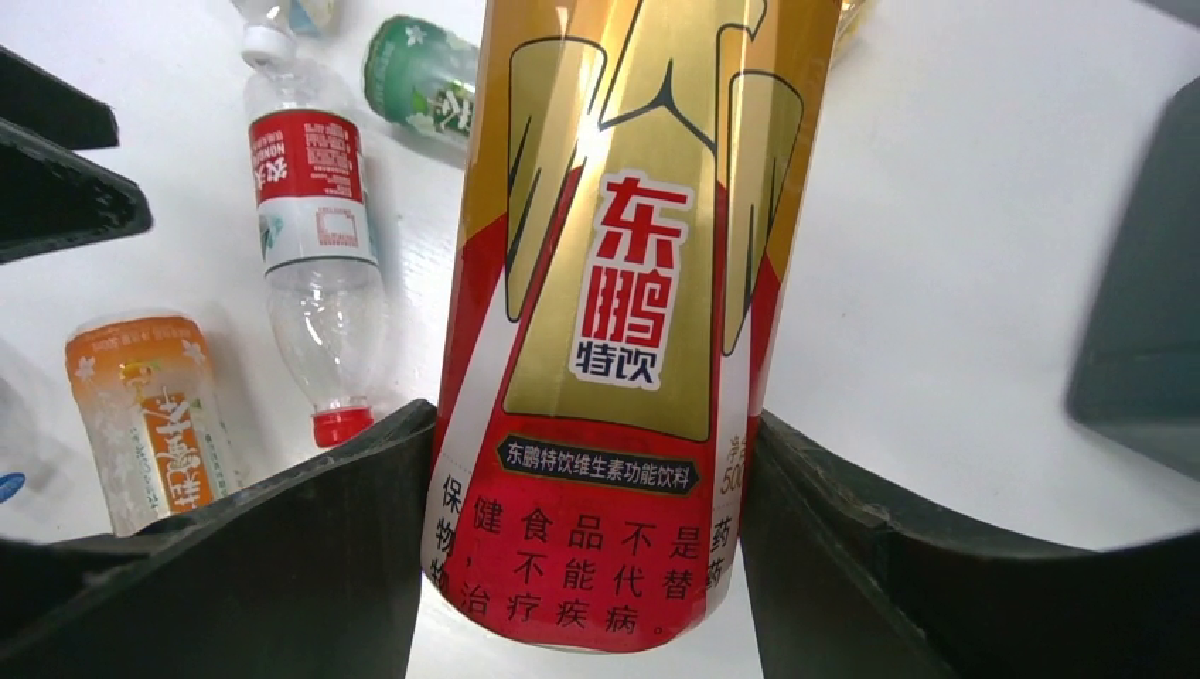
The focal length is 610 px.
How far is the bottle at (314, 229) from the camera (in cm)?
32.2
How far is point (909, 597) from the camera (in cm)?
6.3
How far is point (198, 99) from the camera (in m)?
0.408
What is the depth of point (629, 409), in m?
0.104
